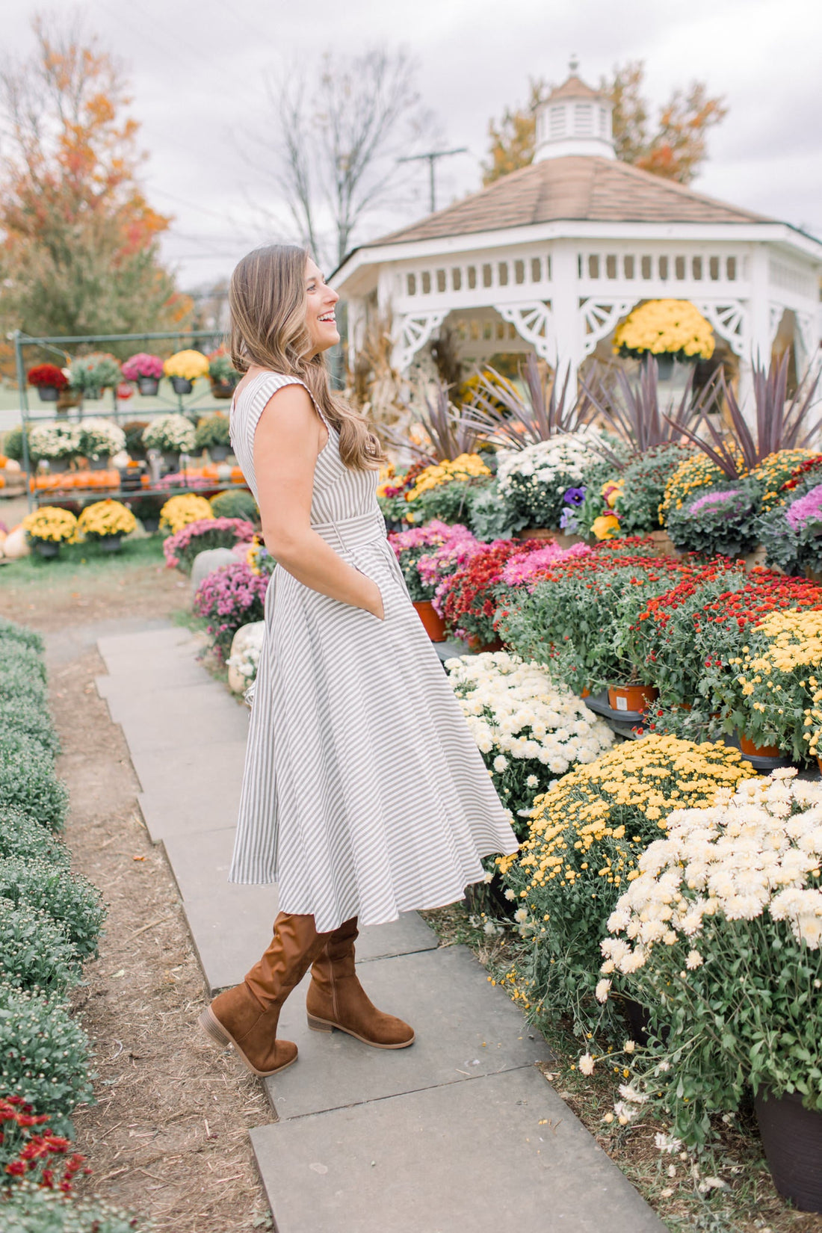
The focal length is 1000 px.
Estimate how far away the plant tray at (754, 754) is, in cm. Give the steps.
Endpoints: (723, 734), (792, 763)
True size ≈ 20.3 cm
Size in pixels = √((792 - 723)² + (763 - 734)²) = 75 px
Depth = focal length × true size / size in pixels = 1000 × 20.3 / 75 = 270.7 cm
